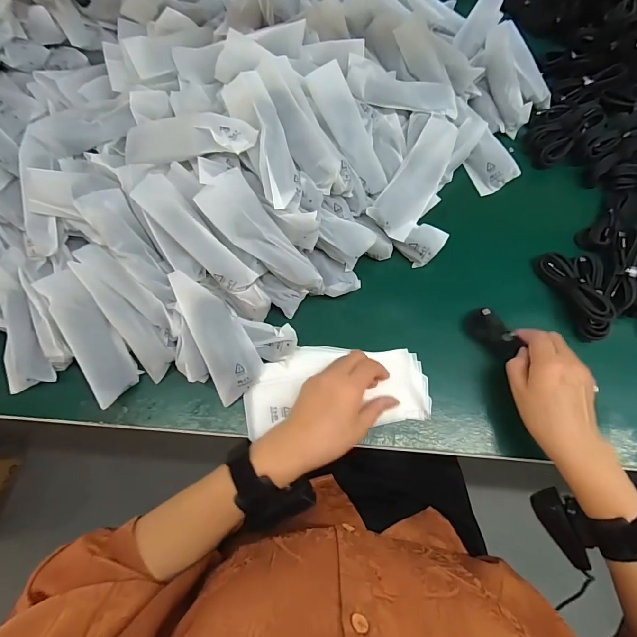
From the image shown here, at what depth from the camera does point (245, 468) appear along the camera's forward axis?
13.37 inches

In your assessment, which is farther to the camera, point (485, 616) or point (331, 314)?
point (331, 314)

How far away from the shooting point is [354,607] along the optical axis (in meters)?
0.230

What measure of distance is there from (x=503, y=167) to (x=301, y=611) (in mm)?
549

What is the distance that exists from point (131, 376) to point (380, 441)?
0.294 m

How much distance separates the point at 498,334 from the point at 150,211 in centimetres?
40.6

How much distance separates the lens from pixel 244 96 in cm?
39.8

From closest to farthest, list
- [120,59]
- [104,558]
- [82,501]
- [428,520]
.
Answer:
[104,558]
[428,520]
[120,59]
[82,501]

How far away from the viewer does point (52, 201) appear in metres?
0.406

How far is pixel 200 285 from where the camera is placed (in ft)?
1.400

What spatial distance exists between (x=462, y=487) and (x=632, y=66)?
2.367ft

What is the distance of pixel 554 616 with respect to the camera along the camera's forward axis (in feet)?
0.900

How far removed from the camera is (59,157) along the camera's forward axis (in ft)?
1.431

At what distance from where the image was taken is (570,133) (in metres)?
0.507

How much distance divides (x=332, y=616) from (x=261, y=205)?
1.204 feet

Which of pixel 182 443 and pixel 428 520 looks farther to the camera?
pixel 182 443

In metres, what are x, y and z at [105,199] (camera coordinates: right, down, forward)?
(-0.231, -0.131, 0.418)

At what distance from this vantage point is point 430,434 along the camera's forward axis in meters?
0.401

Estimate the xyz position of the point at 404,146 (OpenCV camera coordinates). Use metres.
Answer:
(0.116, -0.228, 0.475)

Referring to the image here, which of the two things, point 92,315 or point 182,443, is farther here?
point 182,443

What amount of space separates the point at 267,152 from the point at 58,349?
0.314 meters

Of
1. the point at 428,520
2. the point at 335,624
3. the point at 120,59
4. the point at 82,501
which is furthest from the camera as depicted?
the point at 82,501

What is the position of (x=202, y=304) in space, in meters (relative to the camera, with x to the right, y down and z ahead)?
(-0.128, -0.017, 0.422)
